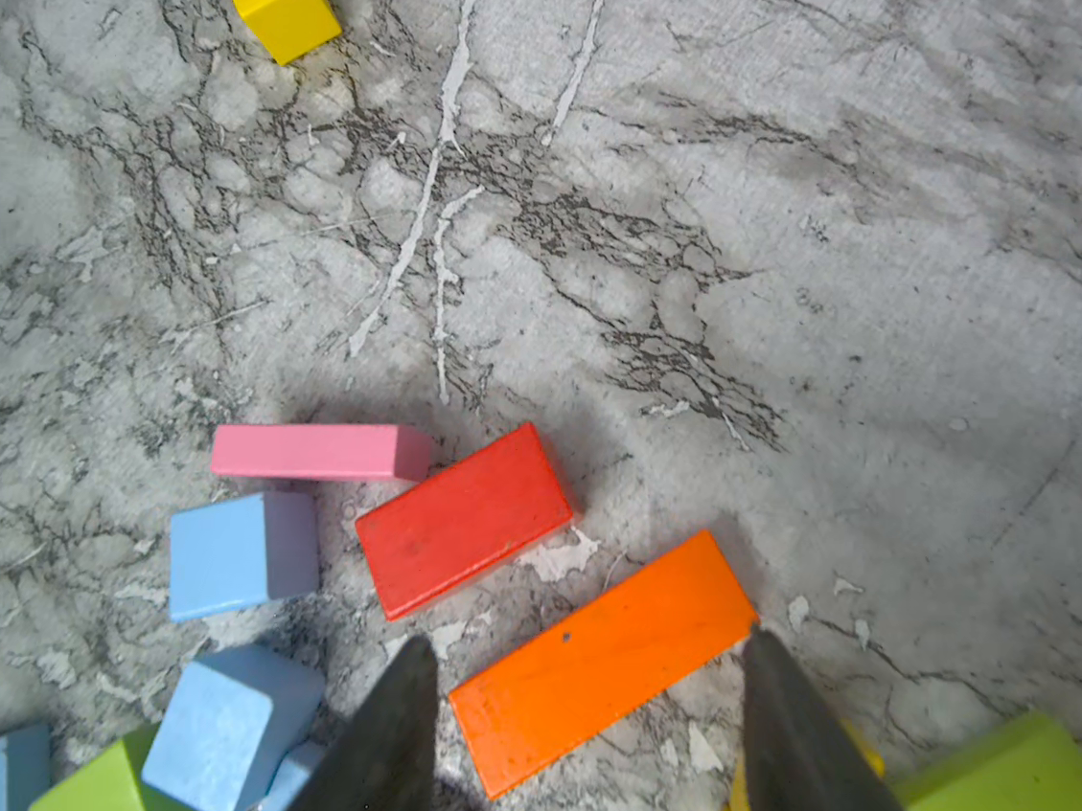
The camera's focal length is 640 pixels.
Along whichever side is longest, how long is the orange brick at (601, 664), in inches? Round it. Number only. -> 4
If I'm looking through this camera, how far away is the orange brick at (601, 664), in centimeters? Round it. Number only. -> 19
